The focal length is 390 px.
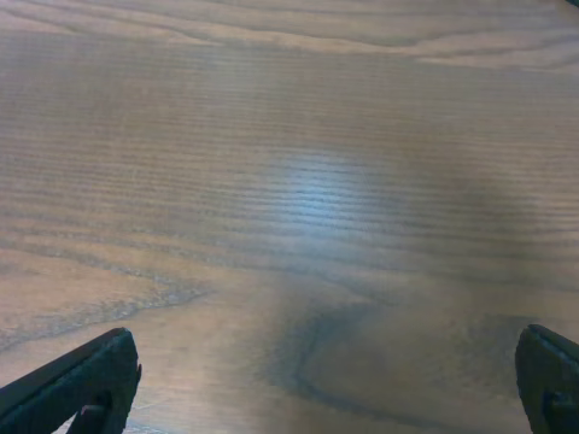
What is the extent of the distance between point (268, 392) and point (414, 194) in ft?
0.417

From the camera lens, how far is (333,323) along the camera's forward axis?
183mm

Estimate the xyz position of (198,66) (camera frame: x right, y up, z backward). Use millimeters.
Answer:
(-61, 102, -271)

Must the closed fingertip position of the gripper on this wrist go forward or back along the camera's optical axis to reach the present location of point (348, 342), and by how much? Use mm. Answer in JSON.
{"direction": "forward", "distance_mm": 84}

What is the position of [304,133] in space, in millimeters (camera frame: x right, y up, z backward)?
(10, 51, -240)

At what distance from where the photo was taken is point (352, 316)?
0.184 meters

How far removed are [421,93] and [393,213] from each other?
9.6cm

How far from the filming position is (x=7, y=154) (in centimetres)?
23.8

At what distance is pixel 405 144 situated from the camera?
233 mm

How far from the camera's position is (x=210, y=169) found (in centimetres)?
22.9

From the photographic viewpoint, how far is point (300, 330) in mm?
182

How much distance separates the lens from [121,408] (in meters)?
0.092

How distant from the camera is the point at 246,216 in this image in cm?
21.3

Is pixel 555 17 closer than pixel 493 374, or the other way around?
pixel 493 374

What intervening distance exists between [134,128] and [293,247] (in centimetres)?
12.7

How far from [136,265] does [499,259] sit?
18.5 centimetres

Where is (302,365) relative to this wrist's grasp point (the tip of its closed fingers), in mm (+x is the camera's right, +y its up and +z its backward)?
(-1, -32, -80)

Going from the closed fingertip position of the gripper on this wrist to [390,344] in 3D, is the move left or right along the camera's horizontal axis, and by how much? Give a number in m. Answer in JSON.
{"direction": "right", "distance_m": 0.039}

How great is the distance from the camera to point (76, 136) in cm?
24.4

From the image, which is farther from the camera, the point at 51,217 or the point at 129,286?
the point at 51,217

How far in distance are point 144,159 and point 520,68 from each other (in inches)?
10.22

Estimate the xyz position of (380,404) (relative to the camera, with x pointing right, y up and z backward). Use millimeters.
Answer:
(39, -81, -165)

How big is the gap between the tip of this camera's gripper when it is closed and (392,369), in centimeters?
9.3

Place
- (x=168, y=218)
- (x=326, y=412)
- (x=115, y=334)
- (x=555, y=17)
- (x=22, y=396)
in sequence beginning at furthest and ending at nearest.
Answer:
(x=555, y=17) > (x=168, y=218) > (x=326, y=412) > (x=115, y=334) > (x=22, y=396)

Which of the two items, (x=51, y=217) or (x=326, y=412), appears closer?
(x=326, y=412)

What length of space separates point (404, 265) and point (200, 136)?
141mm

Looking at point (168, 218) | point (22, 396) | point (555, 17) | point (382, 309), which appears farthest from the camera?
point (555, 17)
